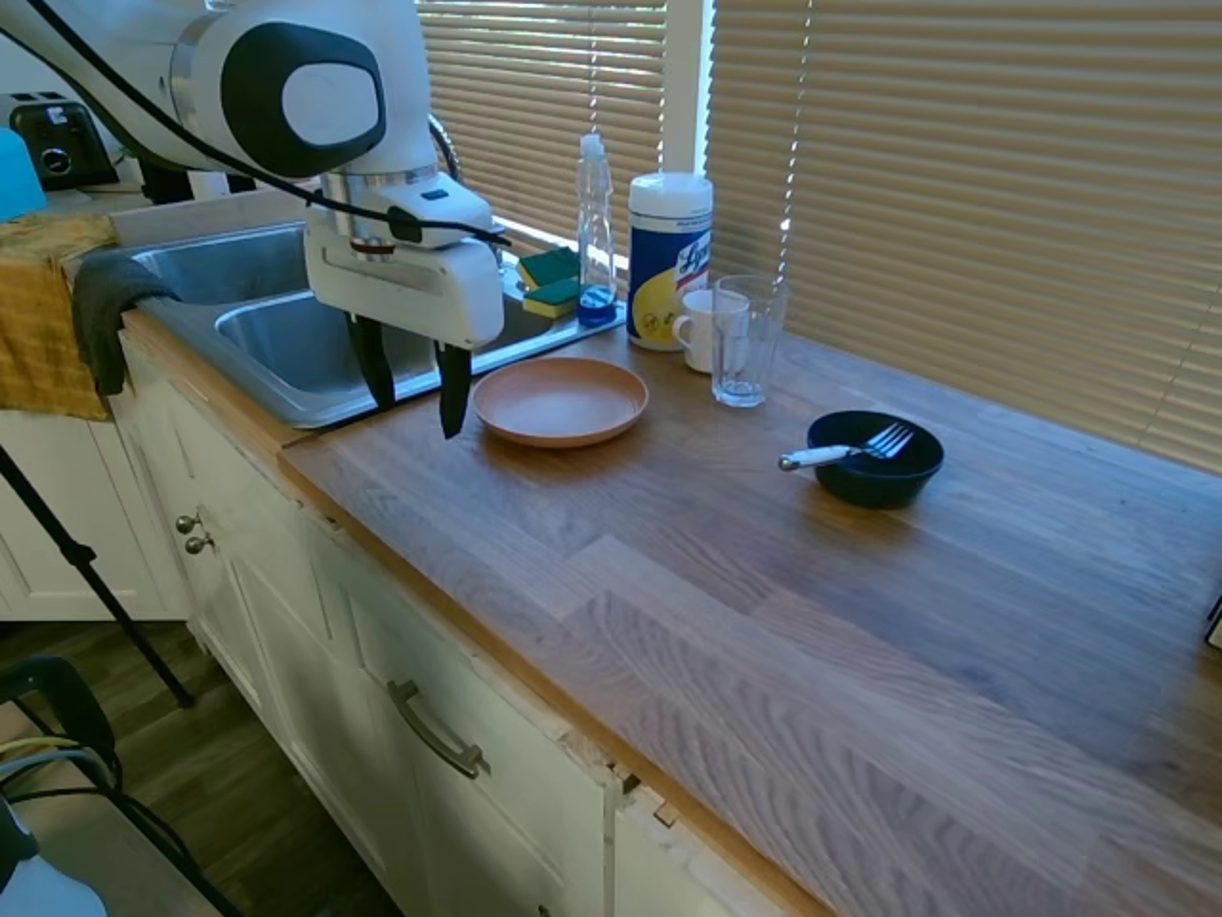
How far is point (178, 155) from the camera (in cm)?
47.9
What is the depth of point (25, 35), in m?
0.420
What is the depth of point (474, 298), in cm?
54.3
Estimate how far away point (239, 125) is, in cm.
42.4
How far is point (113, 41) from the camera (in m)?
0.451
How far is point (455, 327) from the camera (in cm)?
56.0
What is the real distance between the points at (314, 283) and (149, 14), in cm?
22.3
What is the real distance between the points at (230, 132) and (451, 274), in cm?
15.6
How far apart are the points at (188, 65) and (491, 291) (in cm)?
22.2
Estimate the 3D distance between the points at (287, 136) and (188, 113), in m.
0.061
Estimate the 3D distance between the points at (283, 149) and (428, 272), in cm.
13.6
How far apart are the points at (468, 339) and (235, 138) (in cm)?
19.2
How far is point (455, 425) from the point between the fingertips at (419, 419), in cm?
5.0
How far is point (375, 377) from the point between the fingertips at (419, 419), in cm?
5.3
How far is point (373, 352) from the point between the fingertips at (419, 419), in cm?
7.0
